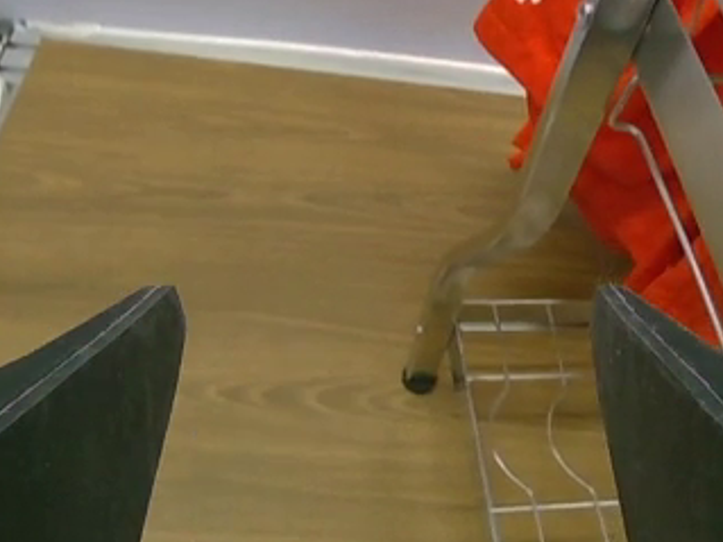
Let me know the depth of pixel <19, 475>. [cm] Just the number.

9.6

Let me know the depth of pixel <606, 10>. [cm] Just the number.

27.2

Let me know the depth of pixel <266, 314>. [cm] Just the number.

61.8

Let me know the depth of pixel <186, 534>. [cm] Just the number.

52.7

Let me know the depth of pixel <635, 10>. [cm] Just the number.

26.9

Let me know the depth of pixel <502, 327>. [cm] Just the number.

60.5

